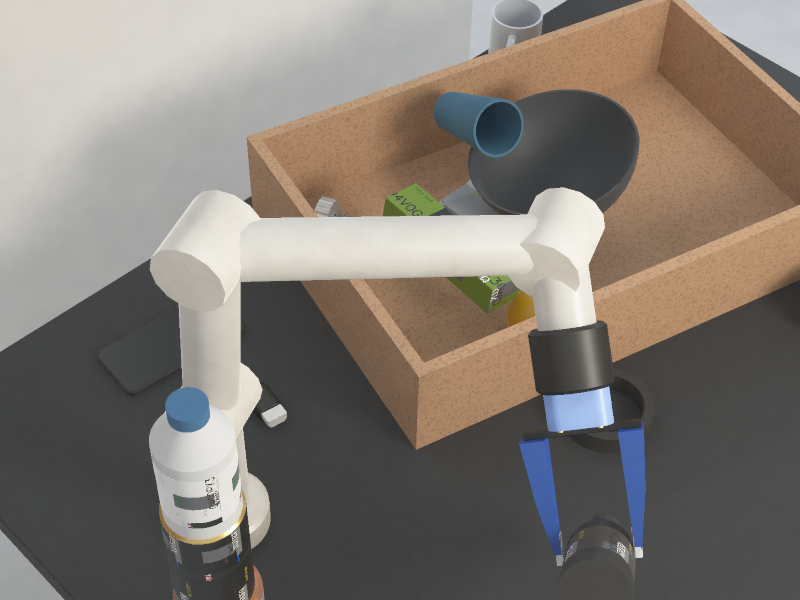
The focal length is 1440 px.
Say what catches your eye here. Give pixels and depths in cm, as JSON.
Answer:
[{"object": "bowl", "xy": [561, 152], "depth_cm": 172.4}, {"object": "bottle", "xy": [196, 466], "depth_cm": 100.3}]

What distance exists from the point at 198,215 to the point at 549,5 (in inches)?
79.65

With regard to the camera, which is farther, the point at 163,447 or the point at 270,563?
the point at 270,563

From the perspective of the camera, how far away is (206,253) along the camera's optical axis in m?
1.09

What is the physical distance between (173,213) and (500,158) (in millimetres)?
604

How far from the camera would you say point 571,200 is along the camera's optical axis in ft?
3.95

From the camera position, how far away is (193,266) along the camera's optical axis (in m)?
1.10

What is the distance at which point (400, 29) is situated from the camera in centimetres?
226.0

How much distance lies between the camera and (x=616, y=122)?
1672 mm

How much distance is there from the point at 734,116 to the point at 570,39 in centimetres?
22.7

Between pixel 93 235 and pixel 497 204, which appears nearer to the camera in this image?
pixel 497 204

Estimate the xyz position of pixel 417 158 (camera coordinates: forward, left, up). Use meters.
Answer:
(1.792, -0.022, 0.176)

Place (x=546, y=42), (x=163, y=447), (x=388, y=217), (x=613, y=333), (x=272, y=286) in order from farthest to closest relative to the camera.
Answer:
(x=546, y=42), (x=272, y=286), (x=613, y=333), (x=388, y=217), (x=163, y=447)

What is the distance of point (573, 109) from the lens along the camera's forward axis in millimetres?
1705

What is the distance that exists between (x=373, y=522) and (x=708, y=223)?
1.908 feet

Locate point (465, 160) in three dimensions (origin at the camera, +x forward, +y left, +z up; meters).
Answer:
(1.792, -0.082, 0.174)

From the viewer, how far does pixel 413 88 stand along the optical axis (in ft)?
5.59

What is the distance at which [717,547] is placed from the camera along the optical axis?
1424 mm
